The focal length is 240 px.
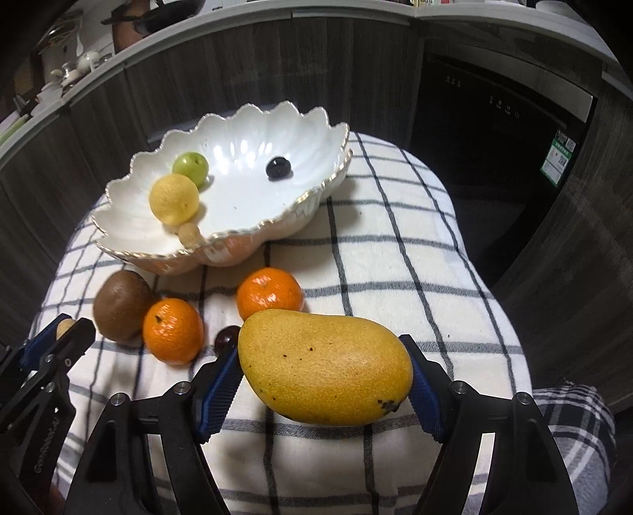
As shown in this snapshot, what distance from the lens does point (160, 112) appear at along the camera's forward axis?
58.7cm

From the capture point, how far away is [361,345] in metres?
0.086

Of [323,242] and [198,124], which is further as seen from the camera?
[198,124]

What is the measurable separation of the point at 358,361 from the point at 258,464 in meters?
0.106

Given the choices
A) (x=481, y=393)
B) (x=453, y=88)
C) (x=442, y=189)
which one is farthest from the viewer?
(x=453, y=88)

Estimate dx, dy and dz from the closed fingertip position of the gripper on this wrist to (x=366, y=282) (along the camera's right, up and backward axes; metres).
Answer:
(0.035, 0.029, -0.063)

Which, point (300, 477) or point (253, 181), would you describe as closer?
point (300, 477)

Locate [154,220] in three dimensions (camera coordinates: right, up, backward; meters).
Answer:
(-0.197, 0.063, -0.237)

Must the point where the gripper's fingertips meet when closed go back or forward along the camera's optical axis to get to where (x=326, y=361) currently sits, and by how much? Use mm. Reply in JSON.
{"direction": "back", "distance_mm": 46}

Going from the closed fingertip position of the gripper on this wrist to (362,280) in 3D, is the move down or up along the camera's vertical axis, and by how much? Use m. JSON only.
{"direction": "up", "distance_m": 0.031}

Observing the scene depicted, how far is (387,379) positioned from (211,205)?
252mm

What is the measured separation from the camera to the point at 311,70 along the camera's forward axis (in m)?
0.565

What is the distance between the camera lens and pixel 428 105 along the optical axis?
558mm

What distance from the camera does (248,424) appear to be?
130 millimetres

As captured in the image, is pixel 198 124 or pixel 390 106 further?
pixel 390 106

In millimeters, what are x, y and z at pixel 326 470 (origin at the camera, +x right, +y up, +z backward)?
(4, -118, -112)

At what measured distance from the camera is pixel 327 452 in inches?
4.70

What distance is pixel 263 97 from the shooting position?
2.062ft

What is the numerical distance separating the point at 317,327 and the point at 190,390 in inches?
2.18

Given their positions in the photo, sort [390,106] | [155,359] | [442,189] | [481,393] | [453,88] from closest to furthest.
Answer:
1. [481,393]
2. [155,359]
3. [442,189]
4. [453,88]
5. [390,106]

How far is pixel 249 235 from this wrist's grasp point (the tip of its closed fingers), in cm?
7.7

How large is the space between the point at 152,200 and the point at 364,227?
21.7 centimetres

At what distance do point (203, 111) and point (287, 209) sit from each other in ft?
2.625

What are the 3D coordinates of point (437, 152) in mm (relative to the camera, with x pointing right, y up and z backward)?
(345, 355, -595)

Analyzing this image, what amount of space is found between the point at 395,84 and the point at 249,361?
2.870 ft

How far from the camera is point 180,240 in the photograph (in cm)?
20.2

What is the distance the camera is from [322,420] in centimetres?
7.9
